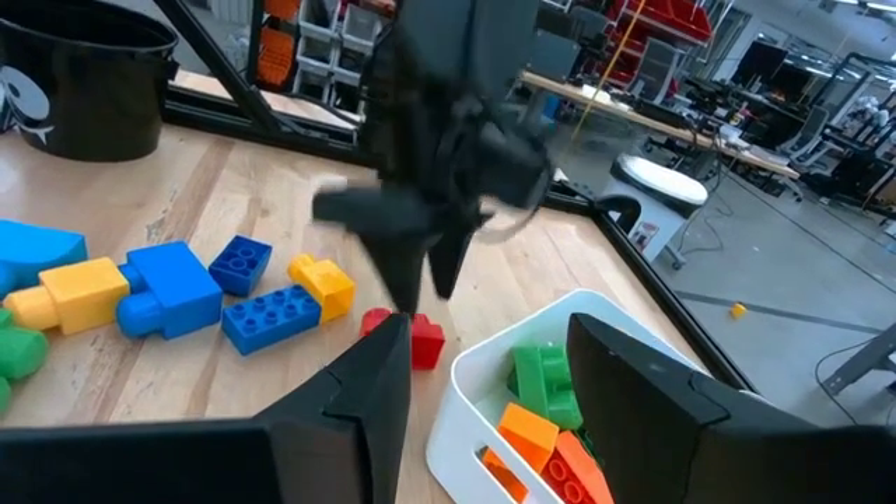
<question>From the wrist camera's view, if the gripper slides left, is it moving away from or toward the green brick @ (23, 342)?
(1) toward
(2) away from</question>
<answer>(1)</answer>
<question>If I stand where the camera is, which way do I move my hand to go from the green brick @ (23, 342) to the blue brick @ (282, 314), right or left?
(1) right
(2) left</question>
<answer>(1)</answer>
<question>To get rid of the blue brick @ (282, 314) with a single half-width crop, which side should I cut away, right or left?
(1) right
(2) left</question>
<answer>(2)</answer>
